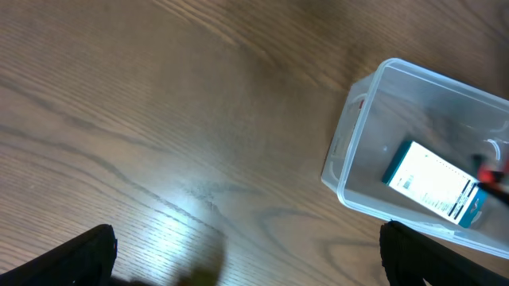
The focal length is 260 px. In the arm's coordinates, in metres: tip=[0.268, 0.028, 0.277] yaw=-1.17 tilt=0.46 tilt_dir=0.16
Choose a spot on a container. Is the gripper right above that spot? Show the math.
Container: pixel (407, 102)
Spot straight below the gripper: (232, 164)
Gap right in the image ≈ 0.274 m
Gap up in the image ≈ 0.097 m
Image right, in the arm's axes = (cos(yaw), sin(yaw)) = (cos(-1.17), sin(-1.17)) = (0.390, -0.921)
Image up, in the arm's axes = (-sin(yaw), cos(yaw)) = (0.921, 0.390)
Move = gap right * image right + gap up * image up = 0.274 * (0.390, -0.921) + 0.097 * (0.921, 0.390) = (0.196, -0.215) m
Target = tip + move = (0.268, 0.028) + (0.196, -0.215) = (0.464, -0.187) m
Distance to move = sqrt(0.196^2 + (-0.215)^2) = 0.291 m
Lined up (within 0.02 m)? 0.291 >= 0.02, so no
